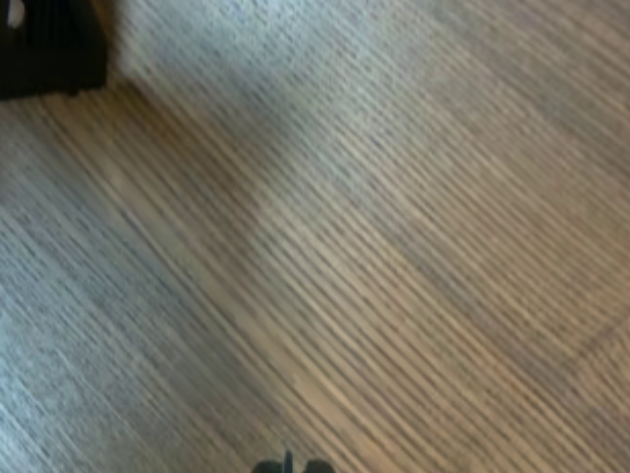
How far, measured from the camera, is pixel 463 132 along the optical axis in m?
0.176

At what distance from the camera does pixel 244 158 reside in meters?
0.184

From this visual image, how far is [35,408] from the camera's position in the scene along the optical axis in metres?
0.183

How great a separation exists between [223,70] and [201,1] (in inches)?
0.89

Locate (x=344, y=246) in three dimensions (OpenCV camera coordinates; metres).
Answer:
(0.008, 0.003, 0.176)

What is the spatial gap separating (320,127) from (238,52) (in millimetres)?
33

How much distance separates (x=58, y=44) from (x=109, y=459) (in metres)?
0.108

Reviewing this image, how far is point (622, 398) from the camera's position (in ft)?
0.531

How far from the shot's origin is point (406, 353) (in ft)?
0.559

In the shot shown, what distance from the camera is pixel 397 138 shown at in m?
0.178

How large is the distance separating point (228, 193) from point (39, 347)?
0.069m

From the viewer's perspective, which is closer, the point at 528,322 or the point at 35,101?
the point at 528,322

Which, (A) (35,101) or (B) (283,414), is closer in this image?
(B) (283,414)

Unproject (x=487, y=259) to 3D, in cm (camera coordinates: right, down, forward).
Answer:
(4.4, 0.6, 17.1)

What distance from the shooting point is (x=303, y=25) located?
18.6 cm

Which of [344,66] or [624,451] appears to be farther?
[344,66]

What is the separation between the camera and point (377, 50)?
0.599ft

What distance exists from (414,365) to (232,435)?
0.168ft

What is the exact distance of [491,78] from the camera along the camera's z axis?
0.580 ft

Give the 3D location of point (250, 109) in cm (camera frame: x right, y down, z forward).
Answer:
(-1.8, -3.5, 18.5)
